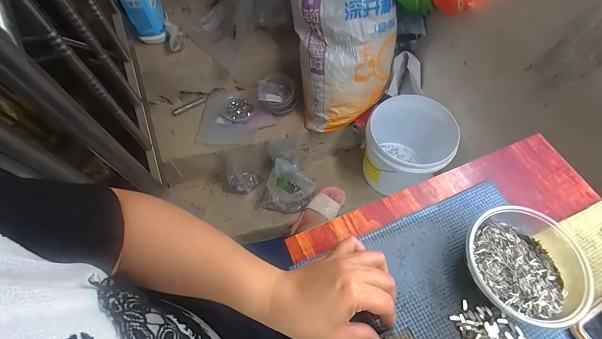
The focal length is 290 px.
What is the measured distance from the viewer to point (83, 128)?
1.912 ft

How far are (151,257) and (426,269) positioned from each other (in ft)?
0.98

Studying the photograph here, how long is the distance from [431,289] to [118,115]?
0.82 meters

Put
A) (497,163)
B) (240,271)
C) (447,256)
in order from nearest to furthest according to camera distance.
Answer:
(240,271)
(447,256)
(497,163)

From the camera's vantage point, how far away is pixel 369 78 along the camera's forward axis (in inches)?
34.59

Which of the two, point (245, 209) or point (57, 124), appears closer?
point (57, 124)

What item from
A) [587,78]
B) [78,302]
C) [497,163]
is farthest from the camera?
[587,78]

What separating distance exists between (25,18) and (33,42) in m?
0.06

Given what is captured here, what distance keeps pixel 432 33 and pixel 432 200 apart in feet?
2.43

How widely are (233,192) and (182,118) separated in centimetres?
34.4

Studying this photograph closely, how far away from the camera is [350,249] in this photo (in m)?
0.31

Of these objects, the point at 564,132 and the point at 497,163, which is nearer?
the point at 497,163

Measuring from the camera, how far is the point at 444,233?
0.35 metres

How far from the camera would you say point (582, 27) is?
51.2 centimetres

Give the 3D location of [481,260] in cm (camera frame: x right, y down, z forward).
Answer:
(19.4, 9.7, 30.8)

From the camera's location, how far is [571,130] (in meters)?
0.56

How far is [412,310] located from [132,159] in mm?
739

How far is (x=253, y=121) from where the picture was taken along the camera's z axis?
1028mm

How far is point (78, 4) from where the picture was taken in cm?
78.0

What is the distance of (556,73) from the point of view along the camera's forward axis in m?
0.58

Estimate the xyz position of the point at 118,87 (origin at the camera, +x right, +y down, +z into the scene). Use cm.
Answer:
(-53.1, -23.7, 83.7)

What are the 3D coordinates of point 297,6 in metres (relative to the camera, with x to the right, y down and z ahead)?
(-0.009, -0.466, 0.825)

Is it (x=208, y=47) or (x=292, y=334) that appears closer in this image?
(x=292, y=334)
